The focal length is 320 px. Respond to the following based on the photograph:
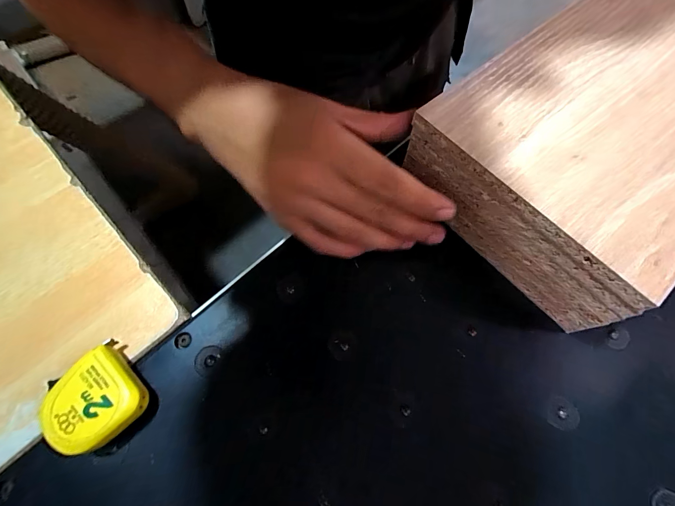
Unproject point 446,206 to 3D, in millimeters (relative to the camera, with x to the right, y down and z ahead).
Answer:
(71, -30, 206)

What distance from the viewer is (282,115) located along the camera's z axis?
0.663ft

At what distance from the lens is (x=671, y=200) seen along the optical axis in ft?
0.627

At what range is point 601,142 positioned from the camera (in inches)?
8.18

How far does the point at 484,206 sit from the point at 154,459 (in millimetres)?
271

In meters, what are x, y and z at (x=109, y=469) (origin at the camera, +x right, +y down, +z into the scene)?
(-0.140, 0.133, 0.194)

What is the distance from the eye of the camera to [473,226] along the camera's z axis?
0.240 meters

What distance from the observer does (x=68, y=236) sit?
0.846 ft

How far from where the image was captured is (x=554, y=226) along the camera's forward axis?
0.603 feet

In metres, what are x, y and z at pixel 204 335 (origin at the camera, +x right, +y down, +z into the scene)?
(-0.096, 0.060, 0.228)

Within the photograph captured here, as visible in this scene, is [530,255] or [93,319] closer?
[530,255]

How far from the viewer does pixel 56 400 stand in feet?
0.614

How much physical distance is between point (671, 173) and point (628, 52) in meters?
0.112

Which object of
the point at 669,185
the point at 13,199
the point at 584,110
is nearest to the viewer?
the point at 669,185

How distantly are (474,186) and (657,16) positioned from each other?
0.760ft

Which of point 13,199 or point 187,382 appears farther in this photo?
point 13,199

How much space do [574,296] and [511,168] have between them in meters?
0.093

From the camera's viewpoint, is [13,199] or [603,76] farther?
[13,199]

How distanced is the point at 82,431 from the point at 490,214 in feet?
0.939

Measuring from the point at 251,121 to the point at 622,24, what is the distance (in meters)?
0.307

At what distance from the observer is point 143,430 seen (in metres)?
0.204

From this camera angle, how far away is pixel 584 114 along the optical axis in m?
0.217

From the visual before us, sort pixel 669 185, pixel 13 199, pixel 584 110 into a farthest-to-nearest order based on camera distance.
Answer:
pixel 13 199 > pixel 584 110 > pixel 669 185
